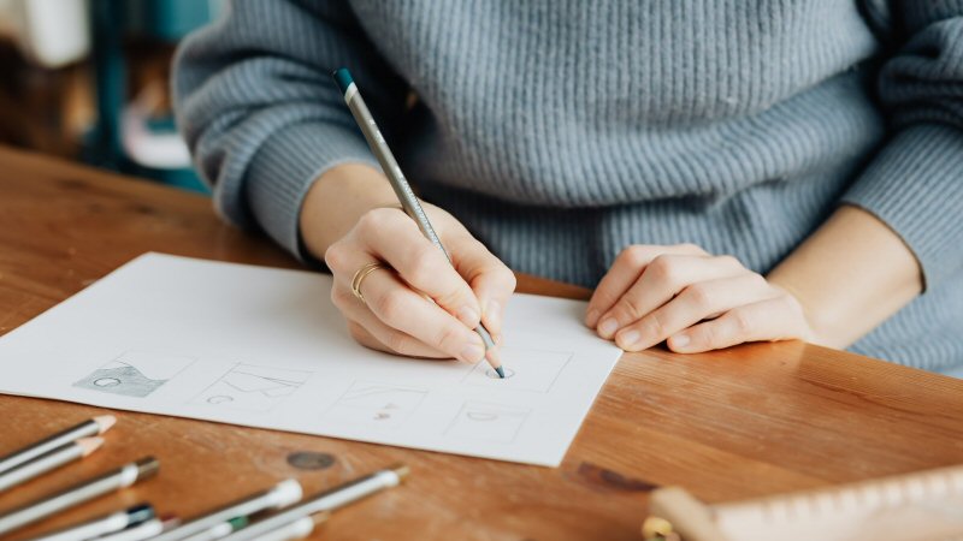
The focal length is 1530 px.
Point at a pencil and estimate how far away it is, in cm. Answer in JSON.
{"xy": [400, 185], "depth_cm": 72.1}
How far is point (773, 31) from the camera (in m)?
0.818
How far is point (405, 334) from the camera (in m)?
0.709
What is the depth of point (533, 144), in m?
0.845
